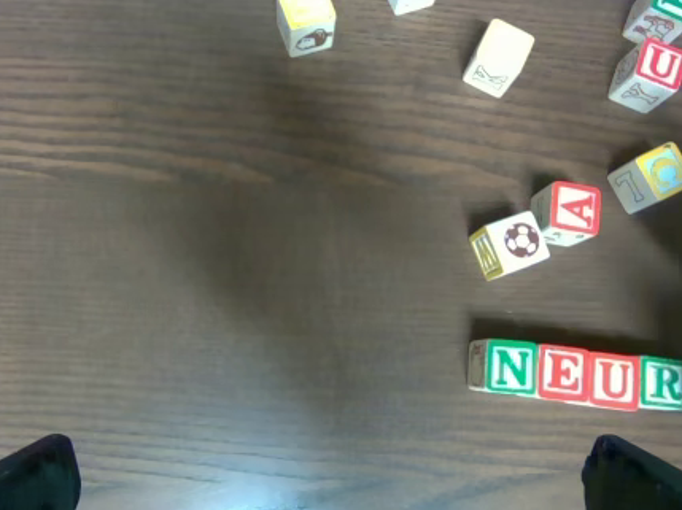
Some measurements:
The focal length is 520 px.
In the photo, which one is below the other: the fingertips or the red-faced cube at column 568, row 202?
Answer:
the fingertips
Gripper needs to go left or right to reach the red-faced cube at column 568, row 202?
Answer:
right
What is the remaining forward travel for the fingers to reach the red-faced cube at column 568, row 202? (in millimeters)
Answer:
226 millimeters
